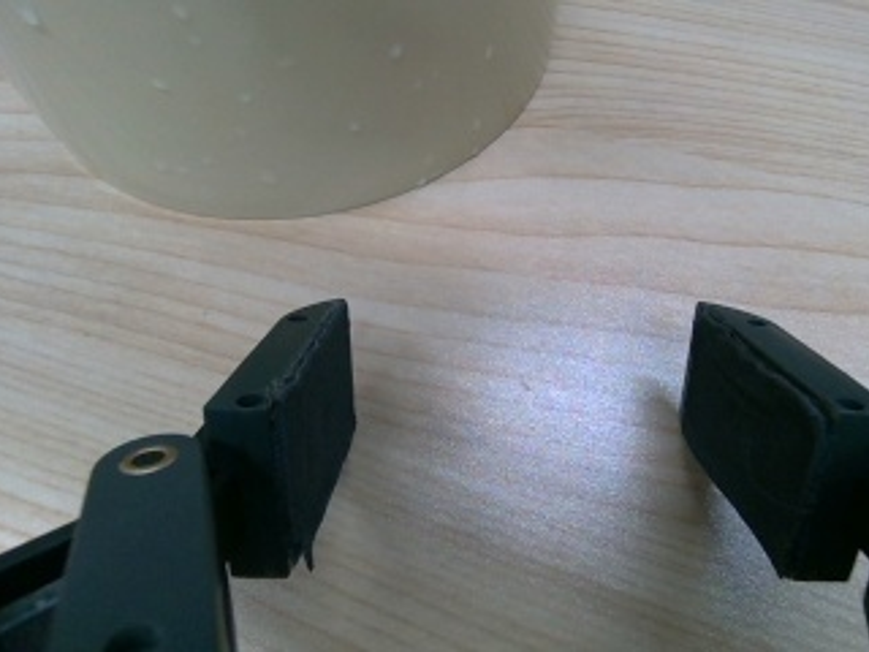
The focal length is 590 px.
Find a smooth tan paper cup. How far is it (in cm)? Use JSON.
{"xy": [243, 107], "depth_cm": 9.9}
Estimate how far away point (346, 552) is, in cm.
9.5
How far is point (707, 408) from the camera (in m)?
0.087
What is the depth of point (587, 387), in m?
0.109
